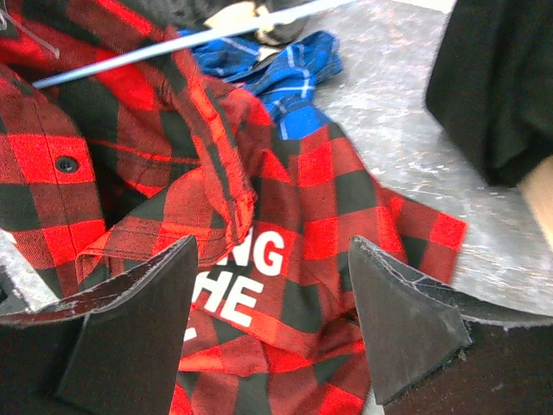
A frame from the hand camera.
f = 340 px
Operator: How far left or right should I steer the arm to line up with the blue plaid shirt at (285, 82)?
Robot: Right 15 mm
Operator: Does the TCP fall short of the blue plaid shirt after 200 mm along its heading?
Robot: Yep
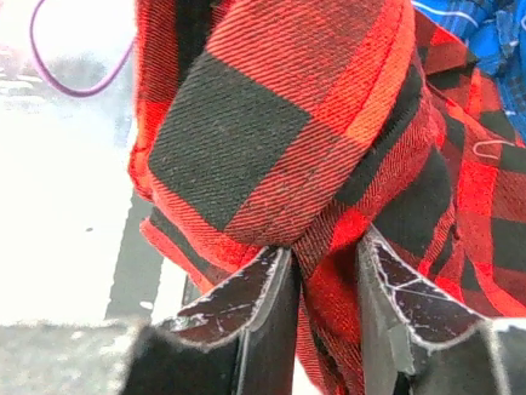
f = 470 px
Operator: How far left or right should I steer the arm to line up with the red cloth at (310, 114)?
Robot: Left 4 mm
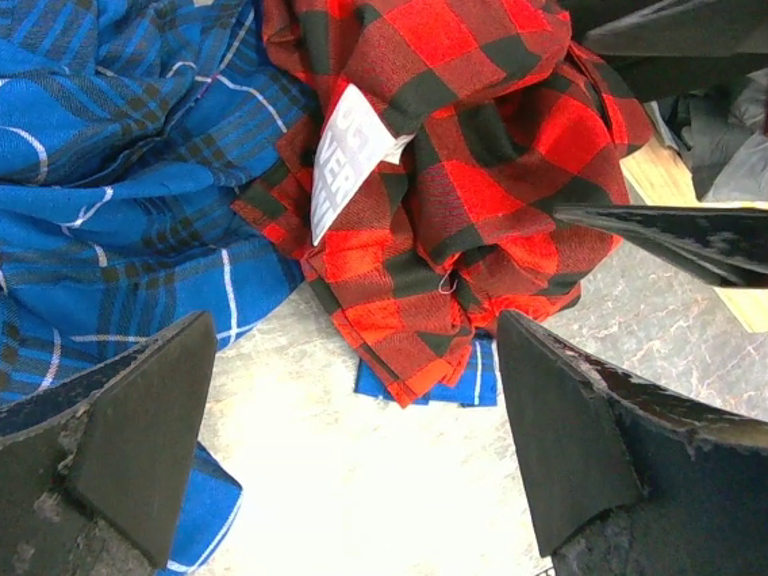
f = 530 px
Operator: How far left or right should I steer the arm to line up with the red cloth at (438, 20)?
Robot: Right 43 mm
